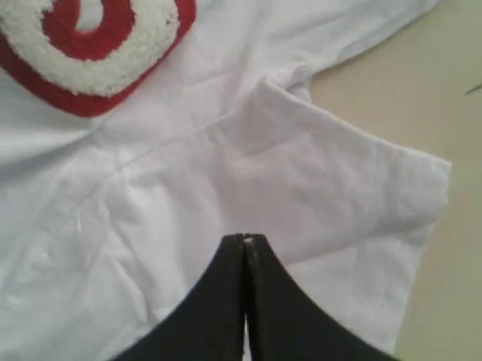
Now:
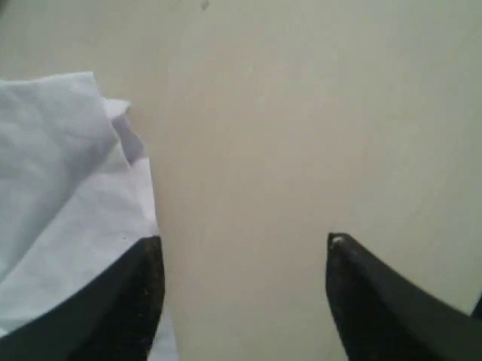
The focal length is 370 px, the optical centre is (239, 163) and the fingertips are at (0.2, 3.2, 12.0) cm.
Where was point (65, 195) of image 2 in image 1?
[352, 242]
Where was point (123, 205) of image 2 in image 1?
[398, 273]
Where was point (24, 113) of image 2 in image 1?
[371, 167]
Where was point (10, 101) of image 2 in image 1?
[367, 152]
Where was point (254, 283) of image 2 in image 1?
out of view
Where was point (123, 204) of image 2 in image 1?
[399, 273]
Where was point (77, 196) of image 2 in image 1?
[360, 247]
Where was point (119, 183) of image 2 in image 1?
[407, 254]
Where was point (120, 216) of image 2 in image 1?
[390, 280]
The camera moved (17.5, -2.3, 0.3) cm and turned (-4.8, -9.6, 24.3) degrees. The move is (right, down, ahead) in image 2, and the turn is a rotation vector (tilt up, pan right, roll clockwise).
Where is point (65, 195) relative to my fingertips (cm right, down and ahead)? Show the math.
Same point in image 1: (352, 242)
Lens distortion: small
With the camera's turn undone = (352, 242) rotated by (4.8, 9.6, -24.3) degrees = (439, 145)
Shift in x = 439 - 65 = 374 px
Pixels from centre = 439 - 239 = 200 px
Depth = (focal length * move right - pixels from centre * move ahead) / shift = (370 * 17.5 - 200 * 0.3) / 374 = (6475 - 60) / 374 = 6415 / 374 = 17.2 cm
Right of the camera = (x - centre x) * depth / focal length = (65 - 239) * 17.2 / 370 = -8.1 cm
Down from the camera = (y - centre y) * depth / focal length = (195 - 163) * 17.2 / 370 = 1.5 cm
Offset = (right, down, depth) - fingertips = (-8.1, 1.5, 17.2) - (0.2, 3.2, 12.0) = (-8.3, -1.7, 5.2) cm
Between the fingers? no
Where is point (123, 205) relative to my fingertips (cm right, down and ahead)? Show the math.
Same point in image 1: (398, 273)
Lens distortion: small
With the camera's turn undone = (398, 273) rotated by (4.8, 9.6, -24.3) degrees = (502, 156)
Shift in x = 502 - 123 = 379 px
Pixels from centre = 502 - 239 = 263 px
Depth = (focal length * move right - pixels from centre * move ahead) / shift = (370 * 17.5 - 263 * 0.3) / 379 = (6475 - 78.9) / 379 = 6396.1 / 379 = 16.9 cm
Right of the camera = (x - centre x) * depth / focal length = (123 - 239) * 16.9 / 370 = -5.3 cm
Down from the camera = (y - centre y) * depth / focal length = (205 - 163) * 16.9 / 370 = 1.9 cm
Offset = (right, down, depth) - fingertips = (-5.3, 1.9, 16.9) - (0.2, 3.2, 12.0) = (-5.5, -1.3, 4.9) cm
Between the fingers? no
